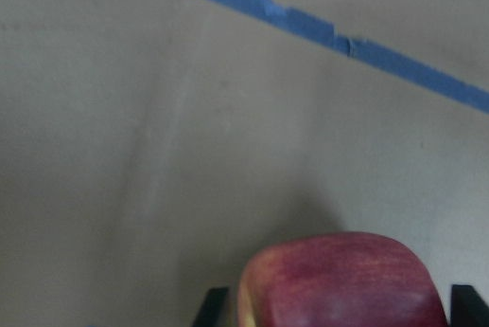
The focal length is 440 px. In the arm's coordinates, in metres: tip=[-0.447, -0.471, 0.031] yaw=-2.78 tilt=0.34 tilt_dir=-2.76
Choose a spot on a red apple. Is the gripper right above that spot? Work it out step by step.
Red apple: pixel (346, 301)
Where the gripper would land: (338, 302)
Error right in the picture ≈ -0.007 m
Error up in the picture ≈ 0.012 m
Picture right, in the arm's axes = (cos(yaw), sin(yaw)) = (cos(-2.78), sin(-2.78)) = (-0.935, -0.354)
Picture up, in the arm's axes = (-sin(yaw), cos(yaw)) = (0.354, -0.935)
Move = error right * picture right + error up * picture up = -0.007 * (-0.935, -0.354) + 0.012 * (0.354, -0.935) = (0.011, -0.009) m
Target = tip + move = (-0.447, -0.471) + (0.011, -0.009) = (-0.436, -0.480) m
Length of the move = sqrt(0.011^2 + (-0.009)^2) = 0.014 m
Lined up (within 0.02 m)? 0.014 < 0.02, so yes
